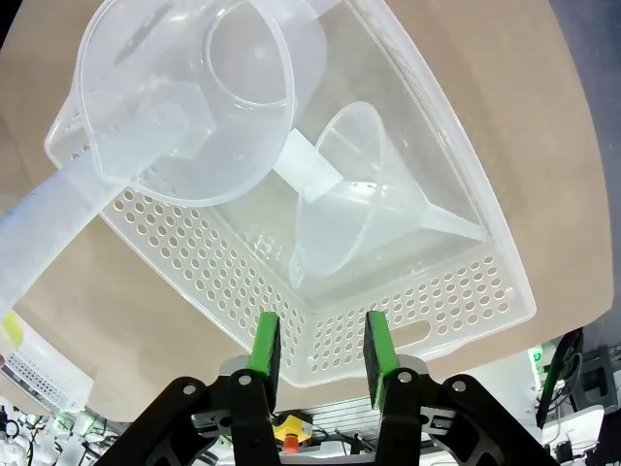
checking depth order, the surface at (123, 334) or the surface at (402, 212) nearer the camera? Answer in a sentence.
Checking the surface at (123, 334) against the surface at (402, 212), the one with less depth is the surface at (402, 212).
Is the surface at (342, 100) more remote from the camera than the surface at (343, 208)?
no
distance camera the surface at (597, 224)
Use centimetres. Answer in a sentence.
Judging by eye, the surface at (597, 224) is 23.4 cm from the camera.
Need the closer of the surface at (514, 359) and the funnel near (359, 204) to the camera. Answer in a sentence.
When the surface at (514, 359) and the funnel near (359, 204) are compared by distance to the camera, the closer is the funnel near (359, 204).
